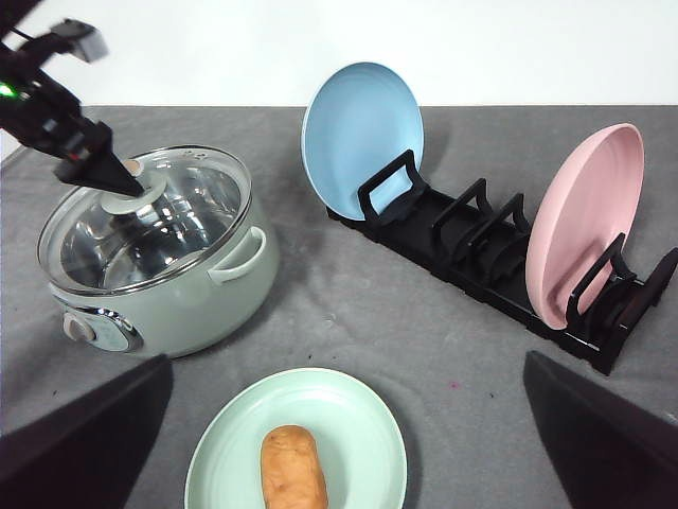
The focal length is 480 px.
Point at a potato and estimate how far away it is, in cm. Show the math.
Location: (293, 467)
Endpoints: (261, 467), (321, 467)
Apparent span = 321 - 261 = 60 px
Physical span ≈ 5.2 cm
Depth = focal length * physical span / apparent span = 480 * 5.2 / 60 = 41.6 cm
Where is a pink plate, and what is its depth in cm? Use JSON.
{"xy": [588, 234], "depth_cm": 52.2}
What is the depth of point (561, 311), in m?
0.49
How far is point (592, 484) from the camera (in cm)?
8.7
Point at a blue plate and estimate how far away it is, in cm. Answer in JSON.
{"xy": [360, 127], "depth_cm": 64.7}
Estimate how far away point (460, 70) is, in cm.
81.9
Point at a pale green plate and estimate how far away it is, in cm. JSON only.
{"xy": [217, 471], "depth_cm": 45.5}
